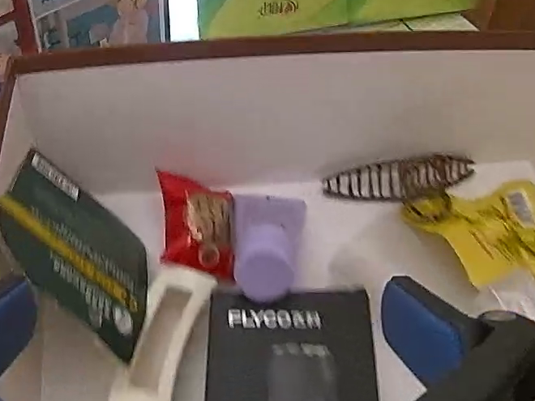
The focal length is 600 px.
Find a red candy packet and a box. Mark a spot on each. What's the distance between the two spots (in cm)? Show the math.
Red candy packet: pixel (196, 214), depth ≈ 34.1 cm
Box: pixel (272, 115), depth ≈ 34.6 cm
Gap across the image ≈ 7.1 cm
Depth gap = 34.6 - 34.1 = 0.5 cm
Straight-line distance = sqrt(gap across the image^2 + depth gap^2) = sqrt(7.1^2 + 0.5^2) = 7.1 cm
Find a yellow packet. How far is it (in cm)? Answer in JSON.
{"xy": [498, 232], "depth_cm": 33.4}
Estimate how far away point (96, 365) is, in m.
0.305
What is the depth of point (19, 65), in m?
0.303
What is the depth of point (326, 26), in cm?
50.0
